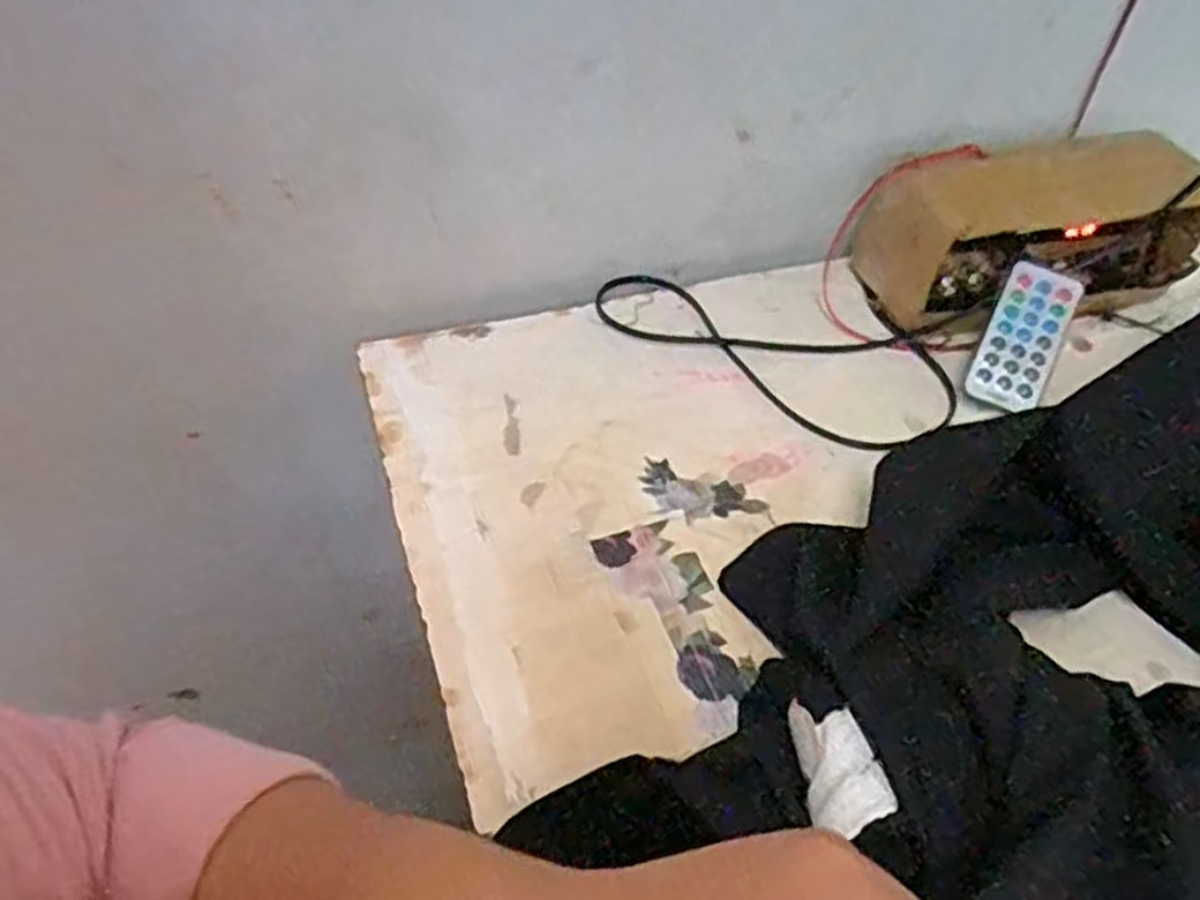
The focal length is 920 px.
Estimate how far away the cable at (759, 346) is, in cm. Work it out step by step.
Edges: (597, 316), (959, 400)
True span parallel to the image plane ~ 21.5 cm
Span in pixels = sqrt((959 - 597)**2 + (400 - 316)**2) = 372 px
Distance from the camera = focal length * true span / span in pixels = 920 * 21.5 / 372 = 53.2 cm
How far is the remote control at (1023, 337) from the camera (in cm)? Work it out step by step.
Edges: (1050, 270), (995, 407)
True span parallel to the image plane ~ 8.2 cm
Span in pixels = sqrt((1050 - 995)**2 + (407 - 270)**2) = 148 px
Distance from the camera = focal length * true span / span in pixels = 920 * 8.2 / 148 = 51.0 cm
